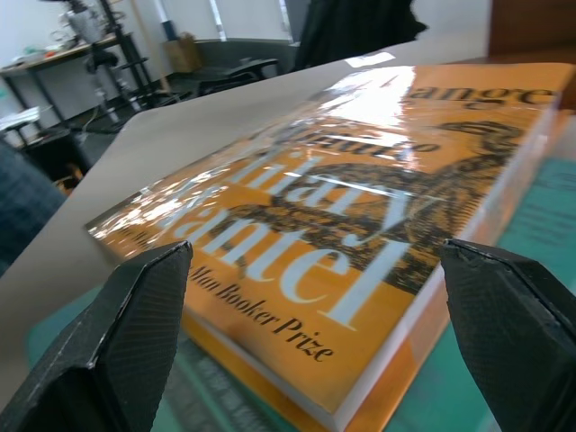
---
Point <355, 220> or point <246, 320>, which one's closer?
Point <246, 320>.

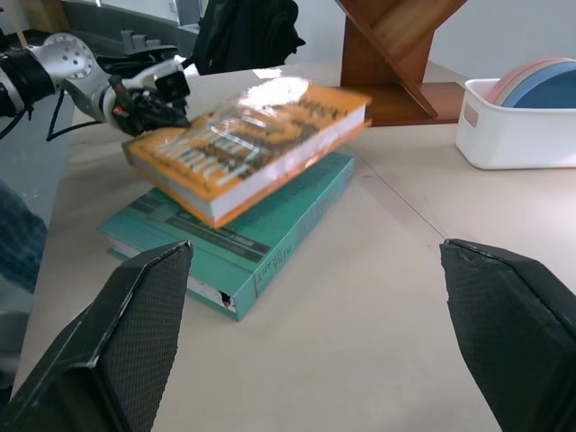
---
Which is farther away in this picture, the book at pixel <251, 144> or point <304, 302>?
The book at pixel <251, 144>.

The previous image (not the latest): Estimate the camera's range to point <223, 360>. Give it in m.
0.14m.

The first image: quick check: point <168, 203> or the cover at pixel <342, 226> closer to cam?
The cover at pixel <342, 226>.

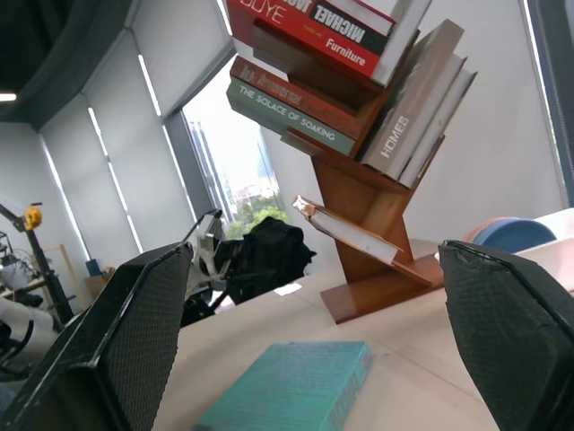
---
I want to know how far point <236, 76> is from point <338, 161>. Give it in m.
0.22m.

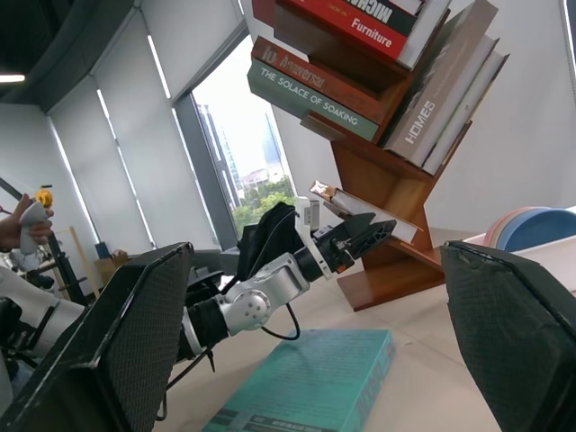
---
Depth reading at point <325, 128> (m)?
0.58m.

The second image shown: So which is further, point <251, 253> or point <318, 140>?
Point <318, 140>.

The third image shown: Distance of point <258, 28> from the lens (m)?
0.55m.

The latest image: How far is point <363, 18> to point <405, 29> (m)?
0.07m.

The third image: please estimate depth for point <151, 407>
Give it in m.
0.07m.

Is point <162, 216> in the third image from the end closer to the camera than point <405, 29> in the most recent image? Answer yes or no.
Yes.

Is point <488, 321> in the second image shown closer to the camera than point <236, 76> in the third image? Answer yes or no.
Yes.

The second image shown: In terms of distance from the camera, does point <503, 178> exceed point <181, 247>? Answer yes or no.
Yes.

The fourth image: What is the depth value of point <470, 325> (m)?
0.09m.

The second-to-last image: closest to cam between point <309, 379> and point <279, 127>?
Point <309, 379>.

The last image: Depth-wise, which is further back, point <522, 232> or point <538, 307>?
Point <522, 232>.

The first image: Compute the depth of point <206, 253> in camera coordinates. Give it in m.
0.16m.

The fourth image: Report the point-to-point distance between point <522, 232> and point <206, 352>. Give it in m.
0.45m.

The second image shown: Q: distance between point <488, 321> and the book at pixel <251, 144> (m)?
0.30m.

